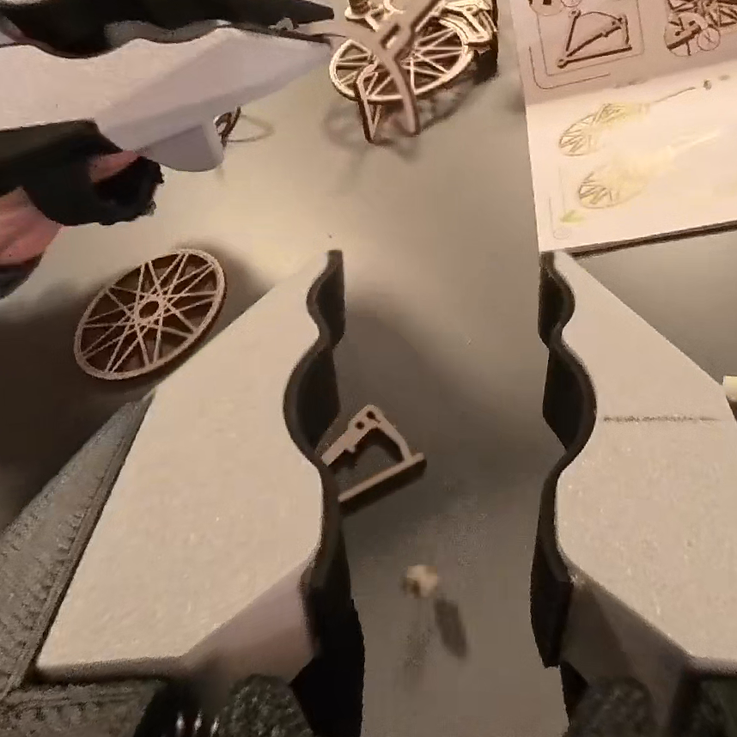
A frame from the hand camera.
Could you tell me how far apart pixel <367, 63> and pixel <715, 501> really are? 0.290 m
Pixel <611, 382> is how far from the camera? 0.094 m
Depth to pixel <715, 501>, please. 0.076 m
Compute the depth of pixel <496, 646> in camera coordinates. 0.171 m
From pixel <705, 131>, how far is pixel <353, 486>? 0.178 m
